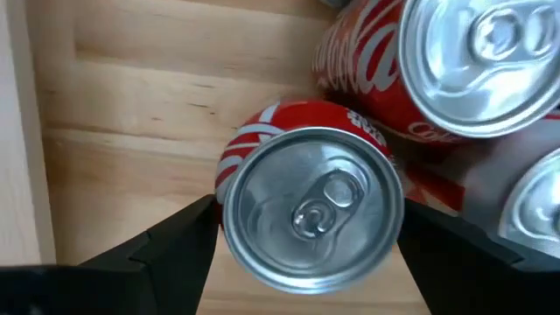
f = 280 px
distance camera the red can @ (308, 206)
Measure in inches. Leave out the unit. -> 3
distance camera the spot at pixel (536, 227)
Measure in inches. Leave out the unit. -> 3
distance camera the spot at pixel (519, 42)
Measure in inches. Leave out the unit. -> 3
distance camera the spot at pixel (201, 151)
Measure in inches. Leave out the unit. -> 8
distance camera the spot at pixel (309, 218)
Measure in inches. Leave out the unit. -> 3
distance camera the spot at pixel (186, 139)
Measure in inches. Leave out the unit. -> 8
